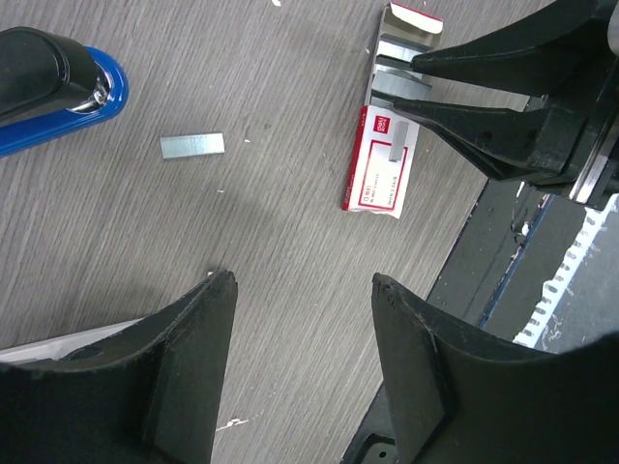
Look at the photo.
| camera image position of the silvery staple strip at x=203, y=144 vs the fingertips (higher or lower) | higher |
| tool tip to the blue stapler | 5in |
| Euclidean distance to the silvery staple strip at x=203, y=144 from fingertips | 5in |
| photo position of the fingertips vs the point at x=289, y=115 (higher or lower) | lower |
